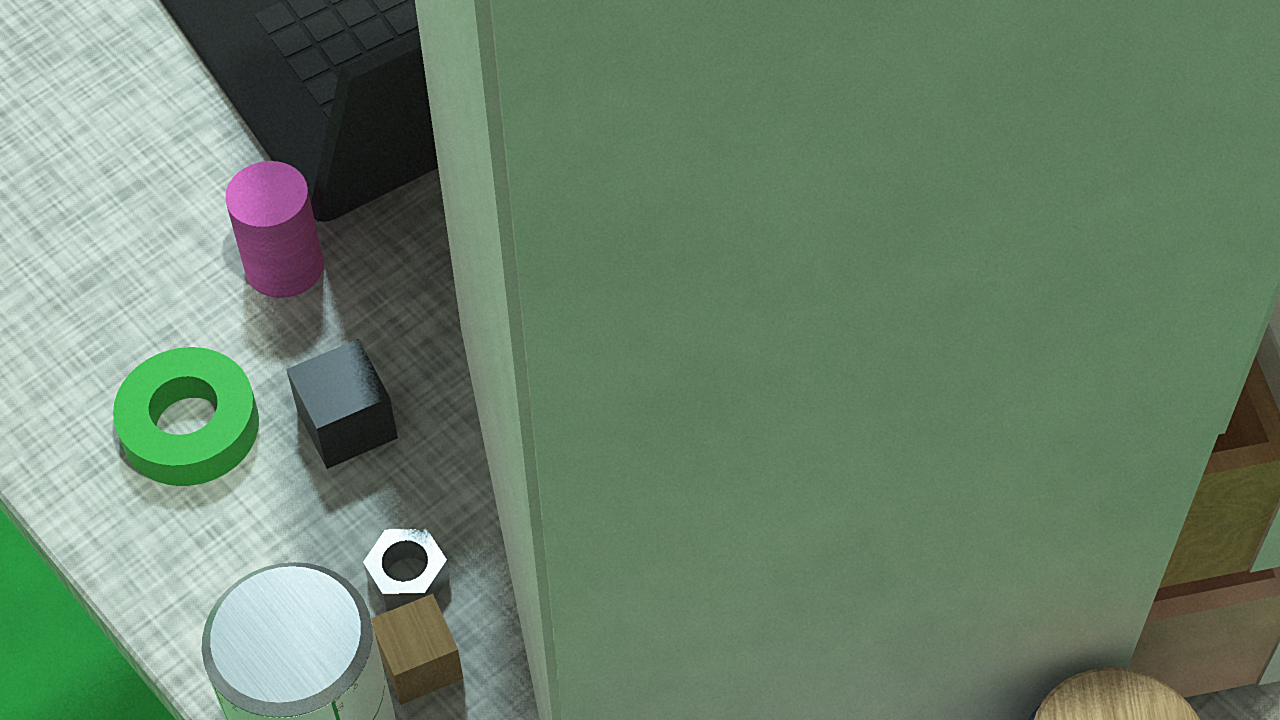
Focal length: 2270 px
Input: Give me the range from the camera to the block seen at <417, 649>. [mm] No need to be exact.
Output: 971 millimeters or so.
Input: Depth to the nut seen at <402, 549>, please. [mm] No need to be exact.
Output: Approximately 1021 millimeters.
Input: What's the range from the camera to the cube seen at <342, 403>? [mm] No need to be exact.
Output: It's 1032 millimeters away.
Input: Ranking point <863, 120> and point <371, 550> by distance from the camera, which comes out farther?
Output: Point <371, 550> sits farther back.
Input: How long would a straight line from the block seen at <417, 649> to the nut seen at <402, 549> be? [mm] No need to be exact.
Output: Roughly 64 millimeters in a straight line.
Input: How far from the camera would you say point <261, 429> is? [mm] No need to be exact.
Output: Depth: 1067 millimeters.
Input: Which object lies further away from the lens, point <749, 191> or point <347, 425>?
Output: Point <347, 425> is the farther one.
